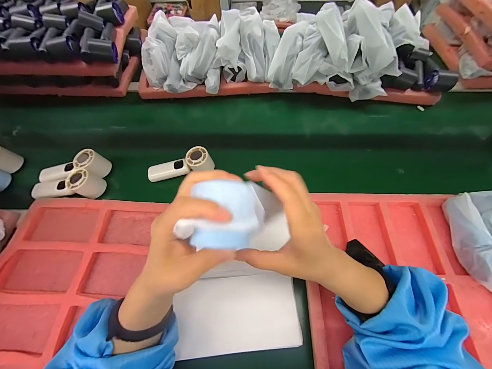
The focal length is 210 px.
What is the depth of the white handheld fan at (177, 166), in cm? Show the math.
Endpoints: (147, 170), (211, 156)
Real size ≈ 15.8 cm
Size in pixels = √((211 − 147)² + (170 − 156)²) = 66 px
Depth = focal length × real size ÷ size in pixels = 210 × 15.8 ÷ 66 = 50.3 cm
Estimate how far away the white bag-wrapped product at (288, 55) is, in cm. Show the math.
Endpoints: (298, 22), (281, 90)
Real size ≈ 20.4 cm
Size in pixels = √((298 − 281)² + (90 − 22)²) = 70 px
Depth = focal length × real size ÷ size in pixels = 210 × 20.4 ÷ 70 = 61.2 cm
